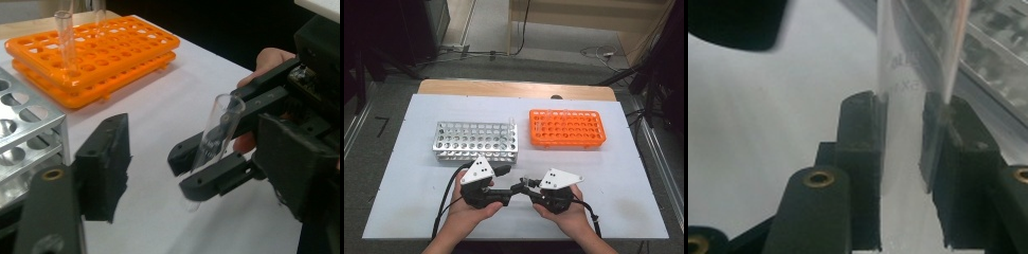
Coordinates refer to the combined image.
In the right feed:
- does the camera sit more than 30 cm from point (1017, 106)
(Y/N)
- N.
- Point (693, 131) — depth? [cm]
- Close to 22.5 cm.
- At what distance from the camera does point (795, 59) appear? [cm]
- Around 26.3 cm.
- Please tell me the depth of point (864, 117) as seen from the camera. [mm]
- About 90 mm.
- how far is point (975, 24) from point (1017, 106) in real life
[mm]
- My estimate is 53 mm.
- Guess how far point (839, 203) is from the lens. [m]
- 0.066 m from the camera.
